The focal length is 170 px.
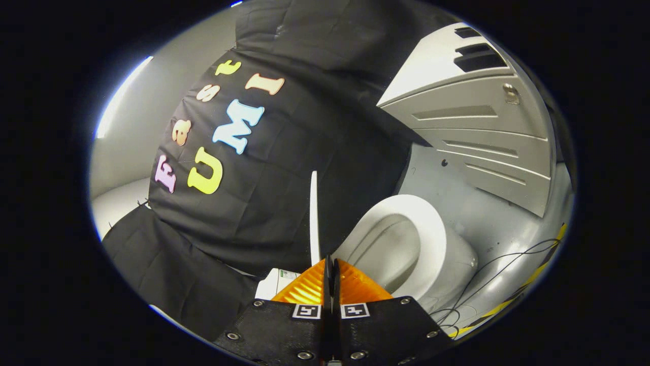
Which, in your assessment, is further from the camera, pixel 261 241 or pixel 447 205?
pixel 261 241

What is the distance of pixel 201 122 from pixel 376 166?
136.6 cm

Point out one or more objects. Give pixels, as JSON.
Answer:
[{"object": "open toilet seat", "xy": [431, 229]}, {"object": "white toilet lid", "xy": [314, 219]}, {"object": "grey floor", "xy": [487, 224]}]

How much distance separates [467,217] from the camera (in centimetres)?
58.9

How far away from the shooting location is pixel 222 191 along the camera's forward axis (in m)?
0.936

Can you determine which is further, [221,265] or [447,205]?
[221,265]

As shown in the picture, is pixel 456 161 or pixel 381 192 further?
pixel 381 192

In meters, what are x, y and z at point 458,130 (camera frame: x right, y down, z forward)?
(0.264, -0.142, 0.253)

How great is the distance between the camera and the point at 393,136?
1199 millimetres

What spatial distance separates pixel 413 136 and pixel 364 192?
686 mm

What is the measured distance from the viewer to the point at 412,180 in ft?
3.672

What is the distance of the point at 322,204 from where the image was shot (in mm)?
1105

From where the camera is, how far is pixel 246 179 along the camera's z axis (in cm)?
96.9

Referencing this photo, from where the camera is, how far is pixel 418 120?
1.121 feet

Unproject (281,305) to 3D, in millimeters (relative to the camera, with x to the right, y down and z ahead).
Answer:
(-28, 74, 68)

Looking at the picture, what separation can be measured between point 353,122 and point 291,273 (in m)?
1.109

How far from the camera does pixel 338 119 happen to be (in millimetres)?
1059

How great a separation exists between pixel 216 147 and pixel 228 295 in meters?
1.173
